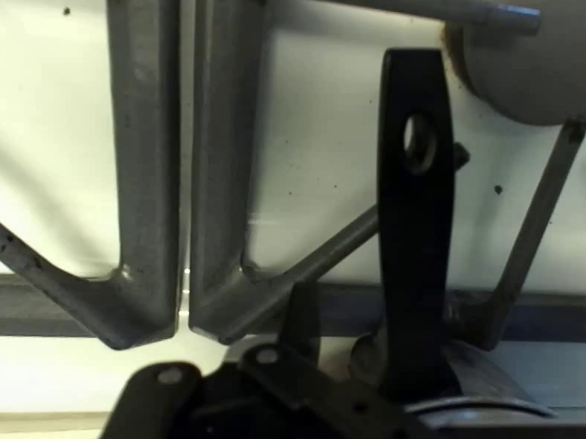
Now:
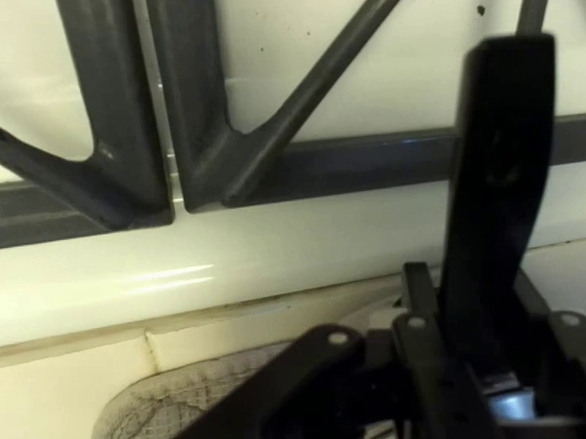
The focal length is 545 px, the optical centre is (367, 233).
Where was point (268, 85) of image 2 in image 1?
[289, 227]
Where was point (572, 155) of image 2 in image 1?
[559, 336]
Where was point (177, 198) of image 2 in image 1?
[183, 315]
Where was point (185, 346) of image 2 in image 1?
out of view
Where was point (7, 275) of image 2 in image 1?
[16, 356]
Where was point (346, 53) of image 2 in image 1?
[354, 240]
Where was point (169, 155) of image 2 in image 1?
[185, 277]
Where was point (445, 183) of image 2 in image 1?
hidden
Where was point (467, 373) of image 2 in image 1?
on the gripper
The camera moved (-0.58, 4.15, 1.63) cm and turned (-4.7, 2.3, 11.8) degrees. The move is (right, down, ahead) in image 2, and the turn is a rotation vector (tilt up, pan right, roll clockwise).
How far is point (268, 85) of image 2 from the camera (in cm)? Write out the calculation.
In image 1: (289, 227)
Lens distortion: small
Corrected for the turn = (289, 227) rotated by (4.7, -2.3, -11.8) degrees = (262, 201)
Shift in y = 201 - 85 = 116 px
Pixels from centre = 201 - 233 = -32 px
Depth = (focal length · move down - pixels from centre · move ahead) / shift = (545 · 4.15 - (-32) · 1.63) / 116 = (2261.75 - (-52.16)) / 116 = 2313.91 / 116 = 19.9 cm
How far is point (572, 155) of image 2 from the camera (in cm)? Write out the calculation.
In image 1: (559, 336)
Lens distortion: small
Corrected for the turn = (559, 336) rotated by (4.7, -2.3, -11.8) degrees = (545, 251)
Shift in y = 251 - 155 = 96 px
Pixels from centre = 251 - 233 = 18 px
Depth = (focal length · move down - pixels from centre · move ahead) / shift = (545 · 4.15 - 18 · 1.63) / 96 = (2261.75 - 29.34) / 96 = 2232.41 / 96 = 23.3 cm
